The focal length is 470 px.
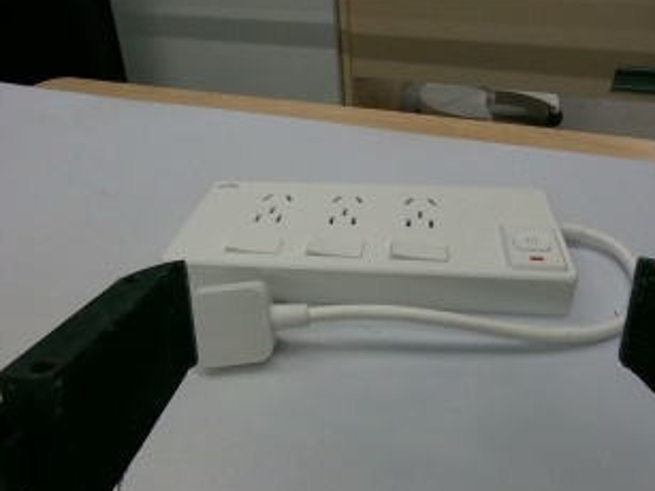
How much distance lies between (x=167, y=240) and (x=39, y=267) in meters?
0.07

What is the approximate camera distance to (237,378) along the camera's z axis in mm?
214

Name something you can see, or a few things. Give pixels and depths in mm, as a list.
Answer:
- strip (385,240): 248 mm

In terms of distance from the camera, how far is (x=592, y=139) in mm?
428

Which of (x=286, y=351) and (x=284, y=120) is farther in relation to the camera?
(x=284, y=120)

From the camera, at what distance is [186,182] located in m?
0.37

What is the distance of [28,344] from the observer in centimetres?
24.4

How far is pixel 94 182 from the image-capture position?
1.257 feet

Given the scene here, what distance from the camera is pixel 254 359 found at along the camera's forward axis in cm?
21.4

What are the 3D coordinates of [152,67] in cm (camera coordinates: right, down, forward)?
(-60.3, -61.9, 165.9)

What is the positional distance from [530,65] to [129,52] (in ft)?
4.35

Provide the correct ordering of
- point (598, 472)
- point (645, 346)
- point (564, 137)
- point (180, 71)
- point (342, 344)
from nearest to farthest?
1. point (645, 346)
2. point (598, 472)
3. point (342, 344)
4. point (564, 137)
5. point (180, 71)

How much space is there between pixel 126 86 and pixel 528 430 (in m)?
0.66

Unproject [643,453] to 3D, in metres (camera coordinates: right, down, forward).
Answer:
(0.120, 0.079, 0.165)

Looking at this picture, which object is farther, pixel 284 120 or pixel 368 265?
pixel 284 120

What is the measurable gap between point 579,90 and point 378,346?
53.71 inches

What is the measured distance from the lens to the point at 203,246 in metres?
0.26

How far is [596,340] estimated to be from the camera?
0.21 meters
